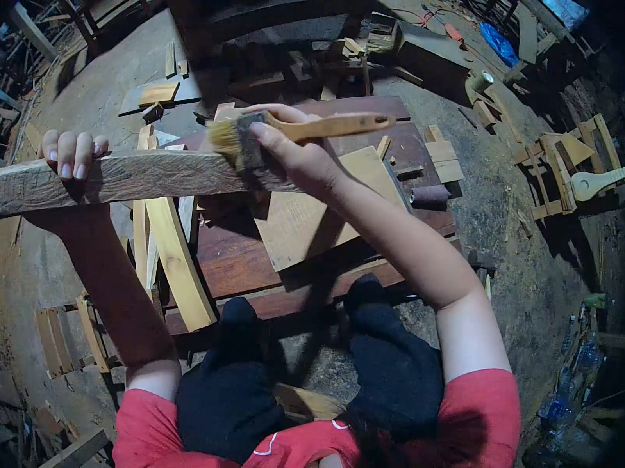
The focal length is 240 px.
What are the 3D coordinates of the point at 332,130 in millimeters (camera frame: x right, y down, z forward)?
(19, -92, 200)

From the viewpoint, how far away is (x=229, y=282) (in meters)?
0.512

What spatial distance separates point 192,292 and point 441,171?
70.7 cm

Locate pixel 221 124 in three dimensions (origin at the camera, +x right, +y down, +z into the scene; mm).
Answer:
(-91, -112, 213)

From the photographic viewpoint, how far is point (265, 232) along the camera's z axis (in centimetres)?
47.3

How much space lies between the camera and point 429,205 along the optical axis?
557 mm

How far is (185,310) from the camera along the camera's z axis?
427 millimetres

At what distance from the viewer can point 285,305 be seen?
0.505 meters

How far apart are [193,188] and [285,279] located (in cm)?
36.2

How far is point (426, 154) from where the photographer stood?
0.600 m

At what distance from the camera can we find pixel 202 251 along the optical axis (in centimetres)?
51.8

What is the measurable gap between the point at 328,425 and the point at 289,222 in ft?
1.215

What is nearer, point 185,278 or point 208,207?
point 185,278

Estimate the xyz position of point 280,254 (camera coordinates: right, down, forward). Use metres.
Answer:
(-0.063, 0.040, 0.466)

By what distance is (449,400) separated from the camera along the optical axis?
149mm

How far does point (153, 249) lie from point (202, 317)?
20.0 centimetres

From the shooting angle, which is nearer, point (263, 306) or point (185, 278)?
point (185, 278)

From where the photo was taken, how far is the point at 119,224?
614 millimetres

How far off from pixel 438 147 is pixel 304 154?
620mm

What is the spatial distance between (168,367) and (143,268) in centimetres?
34.4
